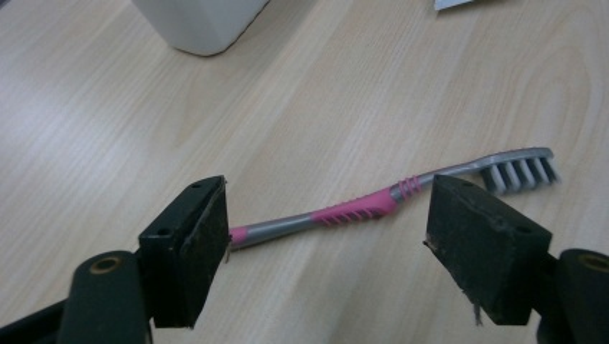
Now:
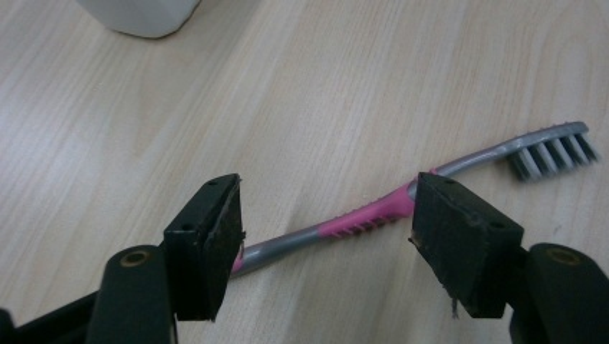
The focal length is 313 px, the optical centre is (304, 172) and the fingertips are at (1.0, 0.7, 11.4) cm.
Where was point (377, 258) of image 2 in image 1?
[359, 247]
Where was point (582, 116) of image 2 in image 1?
[554, 145]
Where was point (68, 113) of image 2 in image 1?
[129, 110]
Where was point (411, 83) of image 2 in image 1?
[409, 107]
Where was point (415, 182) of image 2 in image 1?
[399, 185]
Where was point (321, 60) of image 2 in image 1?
[336, 83]
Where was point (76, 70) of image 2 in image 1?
[141, 77]
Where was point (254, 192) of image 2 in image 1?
[266, 184]
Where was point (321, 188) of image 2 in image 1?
[320, 185]
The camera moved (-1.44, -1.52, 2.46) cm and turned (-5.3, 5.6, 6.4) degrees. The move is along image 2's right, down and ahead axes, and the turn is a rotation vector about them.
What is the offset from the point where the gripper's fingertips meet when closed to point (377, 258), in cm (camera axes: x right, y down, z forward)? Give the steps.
Match in image 1: (359, 247)
Lens distortion: small
Corrected for the turn = (359, 247) rotated by (5.3, -5.6, -6.4) degrees = (333, 212)
Shift in y = 212 − 258 = -46 px
Pixels from centre = 212 − 172 = 40 px
Depth = (focal length × move down − pixels from centre × move ahead) ÷ shift = (313 × (-1.52) − 40 × 2.46) ÷ (-46) = (-475.76 − 98.4) ÷ (-46) = -574.16 ÷ (-46) = 12.5 cm
Right of the camera = (x − centre x) × depth ÷ focal length = (377 − 304) × 12.5 ÷ 313 = 2.9 cm
Down from the camera = (y − centre y) × depth ÷ focal length = (258 − 172) × 12.5 ÷ 313 = 3.4 cm
From the fingertips = (right, down, depth) − fingertips = (2.9, 3.4, 12.5) − (1.0, 0.7, 11.4) = (1.9, 2.7, 1.1) cm
Between the fingers? no
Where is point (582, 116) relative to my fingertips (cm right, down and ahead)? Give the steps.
Match in image 1: (554, 145)
Lens distortion: small
Corrected for the turn = (554, 145) rotated by (5.3, -5.6, -6.4) degrees = (505, 94)
Shift in x = 505 − 582 = -77 px
Pixels from centre = 505 − 304 = 201 px
Depth = (focal length × move right − pixels from centre × move ahead) ÷ shift = (313 × (-1.44) − 201 × 2.46) ÷ (-77) = (-450.72 − 494.46) ÷ (-77) = -945.18 ÷ (-77) = 12.3 cm
Right of the camera = (x − centre x) × depth ÷ focal length = (582 − 304) × 12.3 ÷ 313 = 10.9 cm
Down from the camera = (y − centre y) × depth ÷ focal length = (116 − 172) × 12.3 ÷ 313 = -2.2 cm
From the fingertips = (right, down, depth) − fingertips = (10.9, -2.2, 12.3) − (1.0, 0.7, 11.4) = (9.9, -2.9, 0.9) cm
Between the fingers? no
